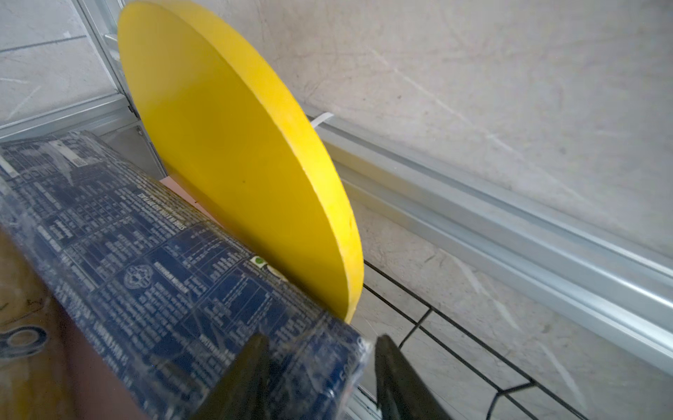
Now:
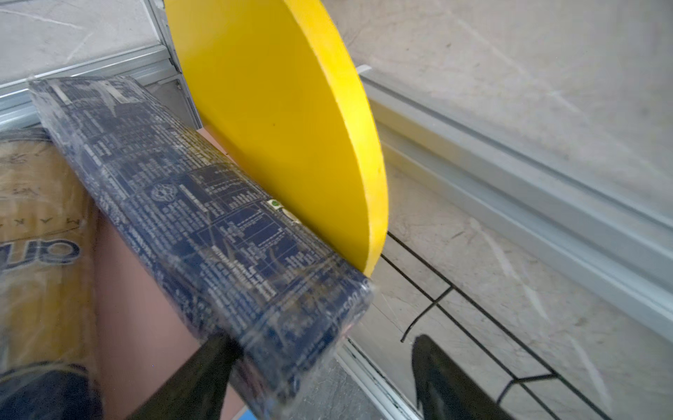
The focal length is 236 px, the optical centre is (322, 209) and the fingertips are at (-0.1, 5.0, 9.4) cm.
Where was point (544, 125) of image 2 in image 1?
[488, 162]
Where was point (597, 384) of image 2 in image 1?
[569, 384]
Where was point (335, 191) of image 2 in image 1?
[311, 245]
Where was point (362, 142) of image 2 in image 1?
[332, 204]
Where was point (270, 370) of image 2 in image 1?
out of view
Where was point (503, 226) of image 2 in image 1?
[466, 253]
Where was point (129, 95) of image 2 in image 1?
[87, 154]
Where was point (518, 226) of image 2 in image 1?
[480, 253]
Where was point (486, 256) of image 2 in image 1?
[457, 276]
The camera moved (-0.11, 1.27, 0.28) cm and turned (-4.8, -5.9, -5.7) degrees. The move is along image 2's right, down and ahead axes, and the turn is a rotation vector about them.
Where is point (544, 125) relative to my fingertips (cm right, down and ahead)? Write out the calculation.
In image 1: (488, 162)
Lens distortion: small
Without the rotation = (488, 162) rotated by (4.8, 5.9, 5.7) degrees = (536, 156)
Disparity in y = 156 - 125 = 31 px
Pixels from centre = 156 - 209 = -53 px
Depth = (focal length × move down - pixels from centre × move ahead) / disparity = (236 × 1.27 - (-53) × 0.28) / 31 = (299.72 - (-14.84)) / 31 = 314.56 / 31 = 10.1 cm
Right of the camera ≈ 9.6 cm
Down from the camera ≈ -3.4 cm
From the fingertips = (right, down, depth) - fingertips = (9.6, -3.4, 10.1) - (-0.1, 5.0, 9.4) = (9.7, -8.4, 0.7) cm
Between the fingers? no
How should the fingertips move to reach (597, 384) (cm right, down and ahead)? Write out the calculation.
In image 1: (569, 384)
Lens distortion: small, but non-square pixels can throw off triangulation
Depth by eye ≈ 15.9 cm
Right of the camera ≈ 18.6 cm
Down from the camera ≈ 11.0 cm
From the fingertips = (right, down, depth) - fingertips = (18.6, 11.0, 15.9) - (-0.1, 5.0, 9.4) = (18.7, 6.0, 6.5) cm
Between the fingers? no
